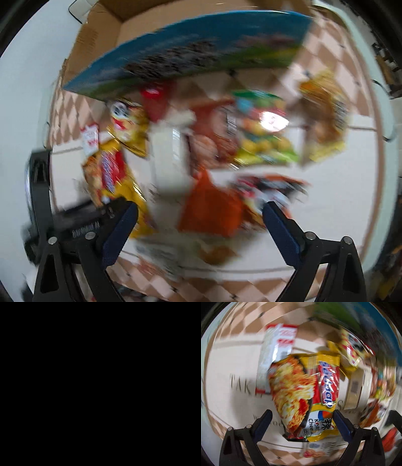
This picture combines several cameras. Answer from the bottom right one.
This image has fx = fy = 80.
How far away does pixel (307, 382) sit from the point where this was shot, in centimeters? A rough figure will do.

10 cm

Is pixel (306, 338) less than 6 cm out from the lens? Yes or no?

no

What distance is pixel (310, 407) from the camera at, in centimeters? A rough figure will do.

10 cm

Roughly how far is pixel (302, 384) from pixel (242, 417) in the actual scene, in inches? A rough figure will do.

6 in

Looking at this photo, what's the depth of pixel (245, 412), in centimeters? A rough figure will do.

13 cm

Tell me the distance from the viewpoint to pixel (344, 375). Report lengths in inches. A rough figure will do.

6 in

